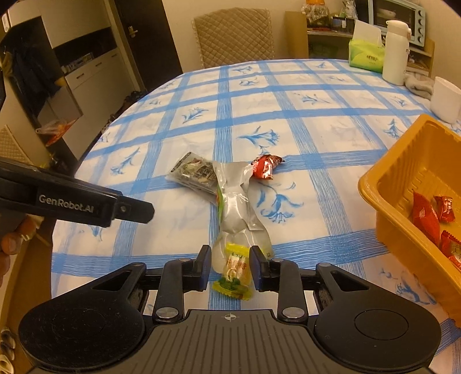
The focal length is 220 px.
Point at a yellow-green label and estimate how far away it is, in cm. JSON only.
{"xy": [237, 276], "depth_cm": 13.1}
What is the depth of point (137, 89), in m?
2.70
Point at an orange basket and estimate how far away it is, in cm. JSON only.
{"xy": [403, 161], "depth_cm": 15.4}
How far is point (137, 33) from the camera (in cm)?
212.3
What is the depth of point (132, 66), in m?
2.43
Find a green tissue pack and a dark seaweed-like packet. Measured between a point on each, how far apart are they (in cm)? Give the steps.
Green tissue pack: at (366, 56), depth ~ 42.5 cm
Dark seaweed-like packet: at (196, 173), depth ~ 23.6 cm
Gap across the image ~ 57.5 cm
Depth gap = 42.5 - 23.6 = 18.9 cm
Straight-line distance = sqrt(gap across the image**2 + depth gap**2) = sqrt(57.5**2 + 18.9**2) = 60.5 cm
